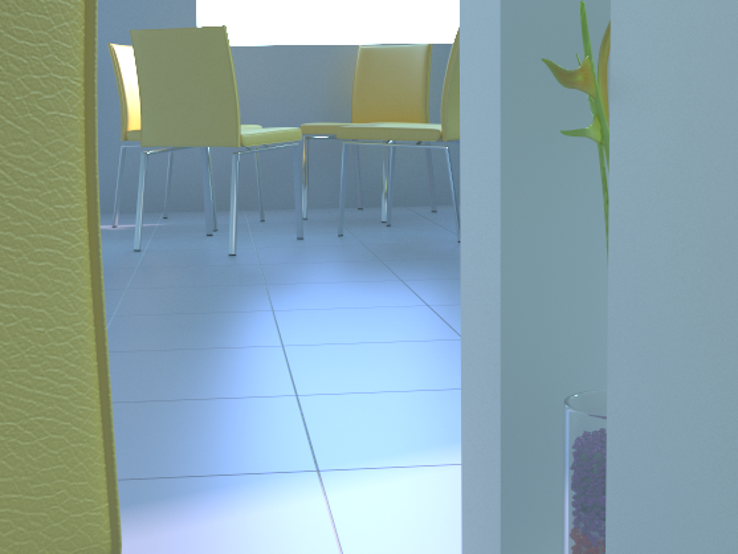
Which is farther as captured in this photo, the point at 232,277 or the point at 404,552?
the point at 232,277

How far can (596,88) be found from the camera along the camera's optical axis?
0.62 metres

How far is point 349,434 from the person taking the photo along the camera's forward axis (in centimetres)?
166

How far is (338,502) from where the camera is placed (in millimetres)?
1374

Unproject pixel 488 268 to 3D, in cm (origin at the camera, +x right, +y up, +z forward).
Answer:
(8, 1, 82)

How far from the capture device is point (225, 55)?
3517 mm

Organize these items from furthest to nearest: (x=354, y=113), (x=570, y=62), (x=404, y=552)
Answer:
(x=354, y=113)
(x=404, y=552)
(x=570, y=62)

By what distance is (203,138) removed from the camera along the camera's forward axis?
3605 millimetres

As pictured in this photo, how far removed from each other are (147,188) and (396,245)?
1.65 meters

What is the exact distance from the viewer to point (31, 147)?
0.30m

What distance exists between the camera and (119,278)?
3.14 metres

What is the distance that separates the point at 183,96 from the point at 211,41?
0.20 metres

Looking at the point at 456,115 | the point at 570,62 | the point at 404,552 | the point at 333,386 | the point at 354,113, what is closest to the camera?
the point at 570,62

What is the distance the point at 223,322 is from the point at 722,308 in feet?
6.90

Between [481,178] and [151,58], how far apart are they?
9.65ft

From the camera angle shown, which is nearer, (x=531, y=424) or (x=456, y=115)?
(x=531, y=424)

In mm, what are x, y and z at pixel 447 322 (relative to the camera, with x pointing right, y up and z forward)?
(163, -95, 2473)

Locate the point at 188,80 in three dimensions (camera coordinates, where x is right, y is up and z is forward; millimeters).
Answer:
(-555, 606, 3581)

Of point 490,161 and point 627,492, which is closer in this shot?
point 627,492

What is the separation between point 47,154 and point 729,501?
284 mm

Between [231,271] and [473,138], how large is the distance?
246 centimetres

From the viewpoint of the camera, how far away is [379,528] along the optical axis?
1293mm

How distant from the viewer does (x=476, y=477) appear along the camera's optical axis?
88cm
